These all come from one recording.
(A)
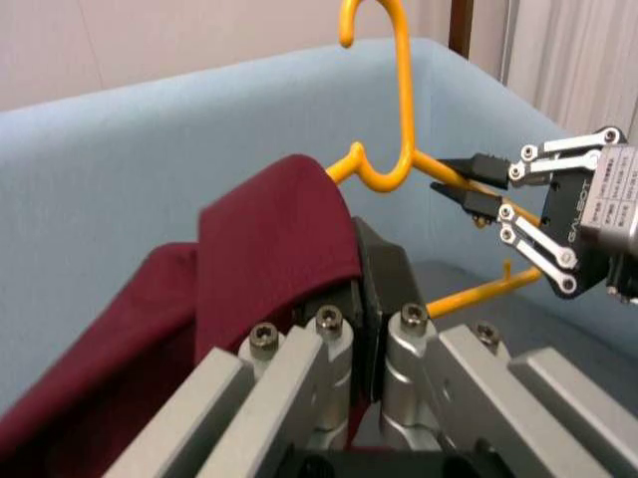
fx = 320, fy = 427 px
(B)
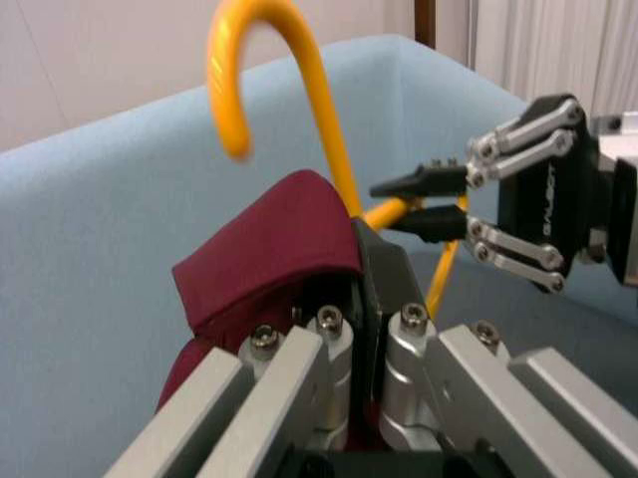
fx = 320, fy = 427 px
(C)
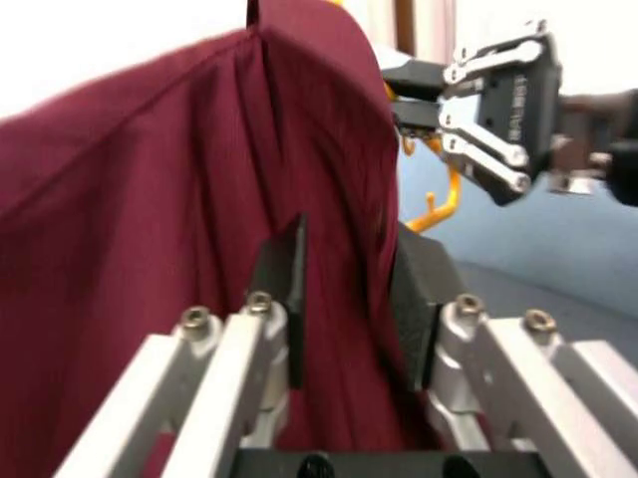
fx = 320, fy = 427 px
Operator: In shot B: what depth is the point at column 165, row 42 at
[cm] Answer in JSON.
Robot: {"answer_cm": 57.0}
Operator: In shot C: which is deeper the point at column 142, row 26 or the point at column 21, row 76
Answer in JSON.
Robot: {"answer": "point at column 142, row 26"}
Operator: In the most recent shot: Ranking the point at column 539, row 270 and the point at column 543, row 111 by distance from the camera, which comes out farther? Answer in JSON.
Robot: {"answer": "point at column 539, row 270"}
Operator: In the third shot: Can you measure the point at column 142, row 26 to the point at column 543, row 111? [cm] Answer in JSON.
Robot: {"answer_cm": 60.7}
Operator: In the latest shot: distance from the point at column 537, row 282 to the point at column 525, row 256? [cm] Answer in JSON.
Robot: {"answer_cm": 3.8}
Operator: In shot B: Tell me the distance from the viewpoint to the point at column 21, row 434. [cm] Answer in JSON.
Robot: {"answer_cm": 44.3}
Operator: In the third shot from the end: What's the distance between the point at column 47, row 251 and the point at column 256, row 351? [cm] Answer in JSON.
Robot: {"answer_cm": 49.8}
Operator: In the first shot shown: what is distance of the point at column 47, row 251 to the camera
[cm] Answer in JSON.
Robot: {"answer_cm": 43.9}
